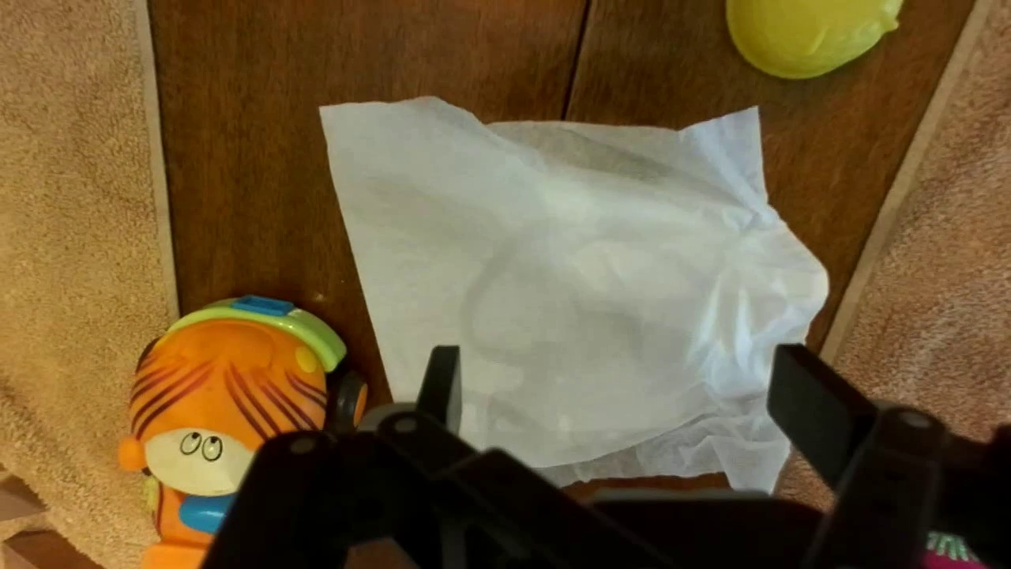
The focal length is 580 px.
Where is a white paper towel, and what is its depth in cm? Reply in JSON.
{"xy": [573, 247], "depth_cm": 24.8}
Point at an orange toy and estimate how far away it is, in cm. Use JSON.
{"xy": [230, 384], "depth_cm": 22.8}
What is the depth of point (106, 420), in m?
0.289
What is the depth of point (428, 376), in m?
0.138
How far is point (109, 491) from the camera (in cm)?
29.7
